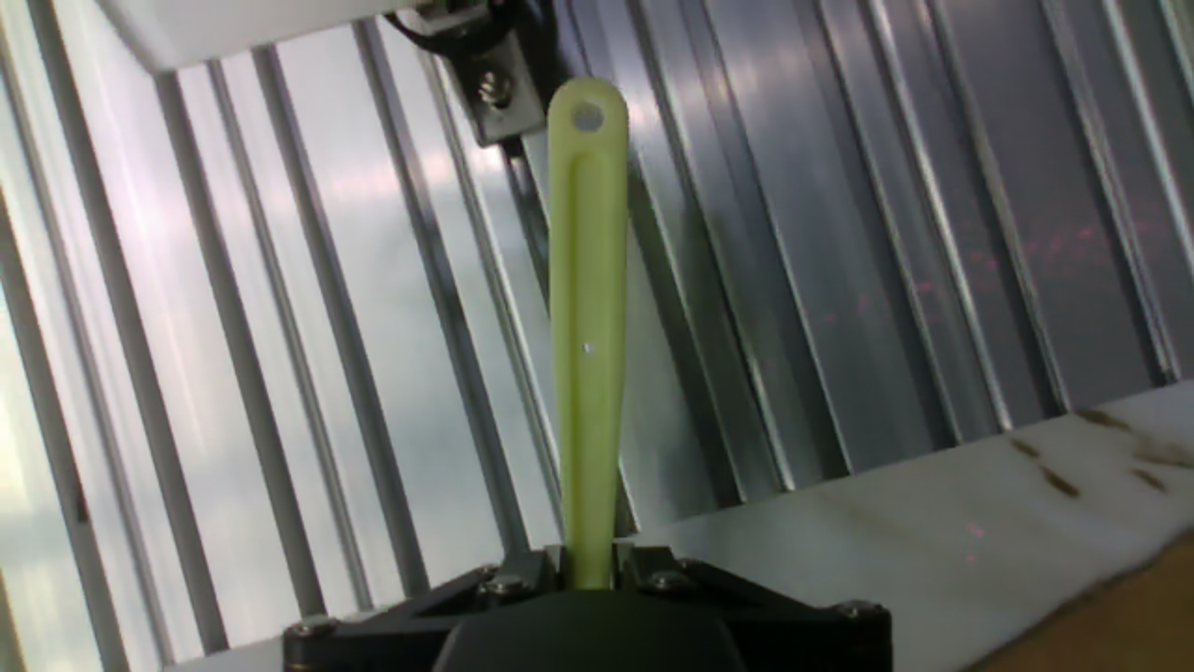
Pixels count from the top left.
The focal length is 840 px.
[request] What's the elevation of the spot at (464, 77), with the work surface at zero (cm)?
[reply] about 2.2 centimeters
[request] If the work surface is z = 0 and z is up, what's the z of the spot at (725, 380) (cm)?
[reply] about 0.0 centimeters
